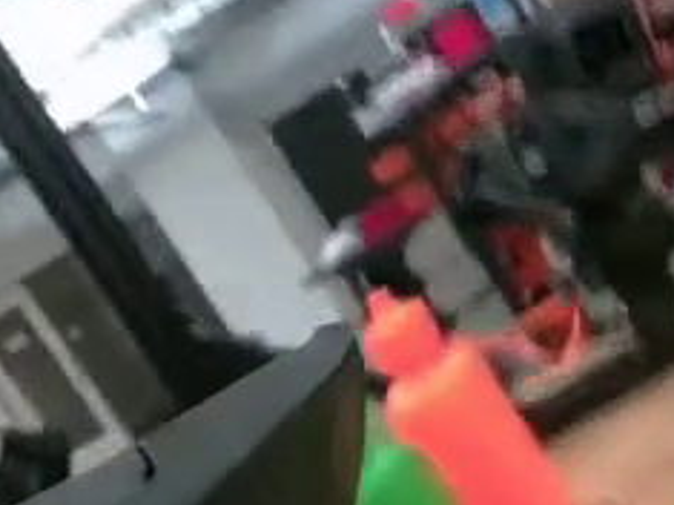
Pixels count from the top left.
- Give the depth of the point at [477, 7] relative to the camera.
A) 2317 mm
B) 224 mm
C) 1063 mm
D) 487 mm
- A)
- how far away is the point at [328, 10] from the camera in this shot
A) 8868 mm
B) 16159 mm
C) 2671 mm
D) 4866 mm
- D)
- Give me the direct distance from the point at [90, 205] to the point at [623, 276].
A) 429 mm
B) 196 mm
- A)
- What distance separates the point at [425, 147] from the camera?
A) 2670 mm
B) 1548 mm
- A)
